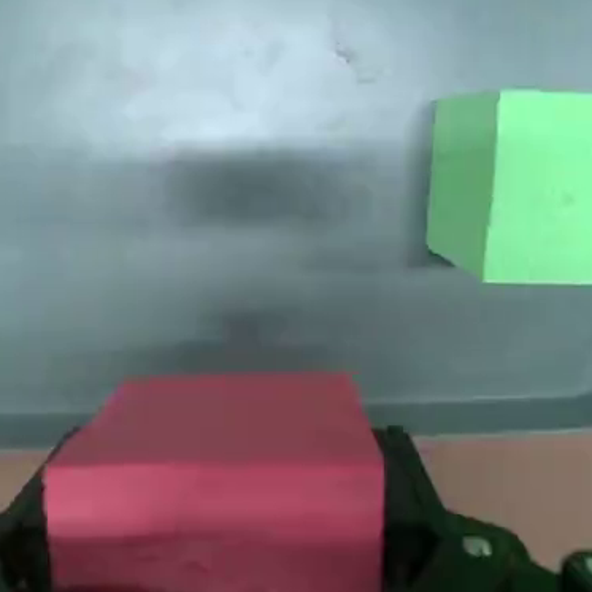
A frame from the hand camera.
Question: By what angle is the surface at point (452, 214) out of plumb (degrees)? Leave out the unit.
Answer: 1

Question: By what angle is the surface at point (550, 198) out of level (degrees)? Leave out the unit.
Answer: 1

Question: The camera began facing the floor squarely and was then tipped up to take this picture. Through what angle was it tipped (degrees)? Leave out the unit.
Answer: 16

